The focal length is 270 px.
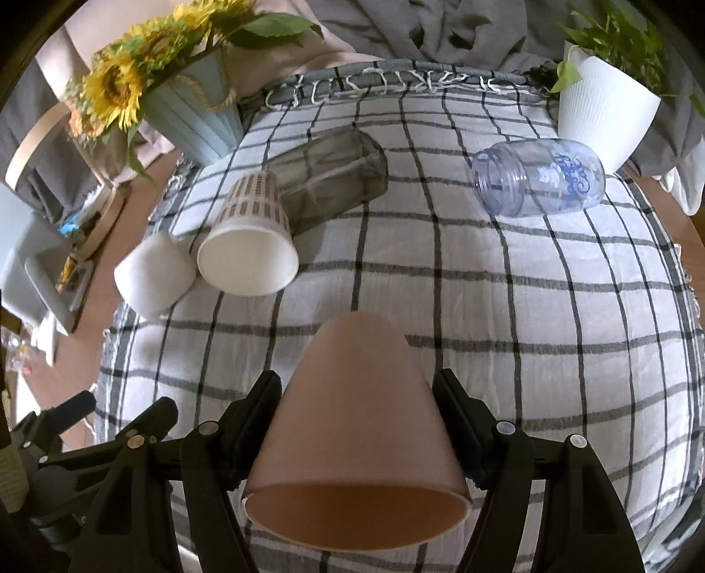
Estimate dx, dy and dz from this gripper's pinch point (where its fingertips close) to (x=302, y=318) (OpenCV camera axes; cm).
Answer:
(-4.1, -2.5, 6.5)

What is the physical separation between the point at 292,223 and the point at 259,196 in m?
0.04

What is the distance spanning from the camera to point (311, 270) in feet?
0.69

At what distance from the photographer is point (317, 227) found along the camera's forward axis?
226 mm

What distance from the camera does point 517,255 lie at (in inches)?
7.33

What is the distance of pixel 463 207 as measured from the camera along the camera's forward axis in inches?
8.35

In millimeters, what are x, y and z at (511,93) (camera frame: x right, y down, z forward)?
(247, -333, 280)

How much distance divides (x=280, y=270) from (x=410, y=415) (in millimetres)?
146

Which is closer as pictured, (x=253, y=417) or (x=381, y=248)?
(x=253, y=417)

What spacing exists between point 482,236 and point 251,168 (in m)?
0.27

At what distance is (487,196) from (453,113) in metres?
0.19

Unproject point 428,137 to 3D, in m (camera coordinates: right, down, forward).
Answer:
(0.082, -0.188, 0.260)

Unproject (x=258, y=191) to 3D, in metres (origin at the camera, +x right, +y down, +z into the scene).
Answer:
(-0.073, -0.082, 0.180)

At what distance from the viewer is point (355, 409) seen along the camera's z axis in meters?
0.08

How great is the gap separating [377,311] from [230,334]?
11.8cm

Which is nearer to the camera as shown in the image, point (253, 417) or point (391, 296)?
point (253, 417)

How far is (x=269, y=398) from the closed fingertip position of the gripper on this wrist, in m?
0.05

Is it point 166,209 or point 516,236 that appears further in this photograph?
point 166,209

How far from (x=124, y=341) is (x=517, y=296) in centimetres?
38.2

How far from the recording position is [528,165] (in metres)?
0.15

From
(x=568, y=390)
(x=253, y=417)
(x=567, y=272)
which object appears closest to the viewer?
(x=253, y=417)

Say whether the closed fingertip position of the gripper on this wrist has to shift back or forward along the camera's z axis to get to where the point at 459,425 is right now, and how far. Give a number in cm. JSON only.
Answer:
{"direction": "back", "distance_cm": 5.0}

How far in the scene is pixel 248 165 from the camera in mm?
294

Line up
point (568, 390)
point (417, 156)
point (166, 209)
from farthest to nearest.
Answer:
point (166, 209), point (417, 156), point (568, 390)

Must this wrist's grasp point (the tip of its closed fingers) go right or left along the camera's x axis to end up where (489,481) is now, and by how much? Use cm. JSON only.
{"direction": "right", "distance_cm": 3.7}

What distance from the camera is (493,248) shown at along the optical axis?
192mm

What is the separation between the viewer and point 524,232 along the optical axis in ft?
0.64
